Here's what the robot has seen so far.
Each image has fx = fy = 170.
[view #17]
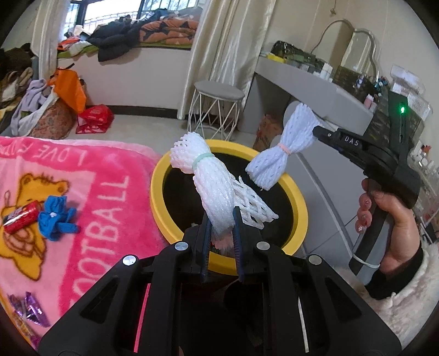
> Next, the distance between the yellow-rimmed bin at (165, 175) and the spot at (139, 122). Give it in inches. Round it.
52 in
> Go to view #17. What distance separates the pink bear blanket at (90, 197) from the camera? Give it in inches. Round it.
8 in
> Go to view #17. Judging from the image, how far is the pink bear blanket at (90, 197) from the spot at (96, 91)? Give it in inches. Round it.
60 in
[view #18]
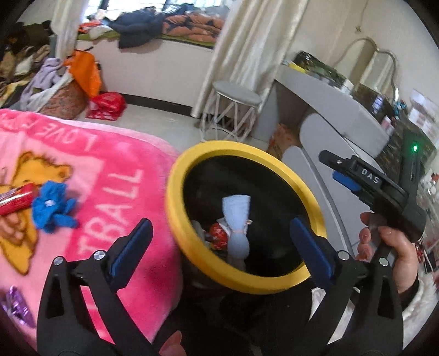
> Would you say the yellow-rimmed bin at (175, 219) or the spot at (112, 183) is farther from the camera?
the spot at (112, 183)
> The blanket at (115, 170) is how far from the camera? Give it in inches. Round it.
9 in
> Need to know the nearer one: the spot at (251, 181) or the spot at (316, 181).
the spot at (251, 181)
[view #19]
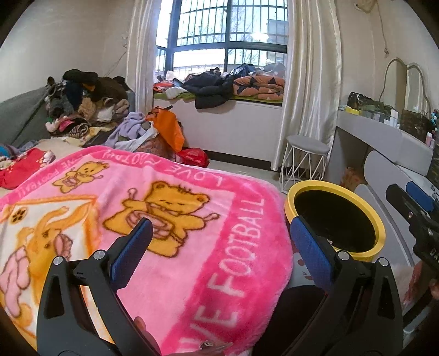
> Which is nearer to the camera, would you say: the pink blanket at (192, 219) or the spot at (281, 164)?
the pink blanket at (192, 219)
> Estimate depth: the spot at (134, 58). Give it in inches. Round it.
53 in
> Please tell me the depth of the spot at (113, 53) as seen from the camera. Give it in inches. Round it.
58 in
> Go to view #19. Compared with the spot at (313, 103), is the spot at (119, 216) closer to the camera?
yes
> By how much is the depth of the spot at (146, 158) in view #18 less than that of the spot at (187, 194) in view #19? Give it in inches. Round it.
5 in
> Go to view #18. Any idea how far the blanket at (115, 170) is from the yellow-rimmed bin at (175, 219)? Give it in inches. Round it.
5 in
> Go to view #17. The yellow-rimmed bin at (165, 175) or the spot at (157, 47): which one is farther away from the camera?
the spot at (157, 47)
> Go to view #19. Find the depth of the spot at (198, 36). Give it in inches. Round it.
74 in
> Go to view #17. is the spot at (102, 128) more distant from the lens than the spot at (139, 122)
no
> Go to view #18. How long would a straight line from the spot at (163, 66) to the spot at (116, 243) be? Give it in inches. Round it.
57 in
